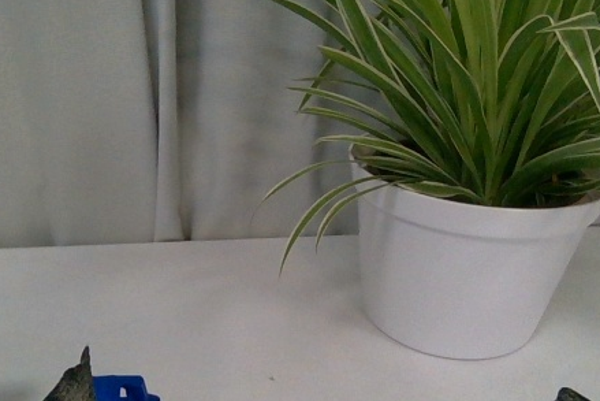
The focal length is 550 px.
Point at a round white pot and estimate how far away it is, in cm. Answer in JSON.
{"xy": [465, 271], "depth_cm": 35.8}
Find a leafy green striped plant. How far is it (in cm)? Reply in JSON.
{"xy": [487, 66], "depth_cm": 31.7}
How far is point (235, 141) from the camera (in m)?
0.524
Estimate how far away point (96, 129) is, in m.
0.491
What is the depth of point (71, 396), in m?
0.089
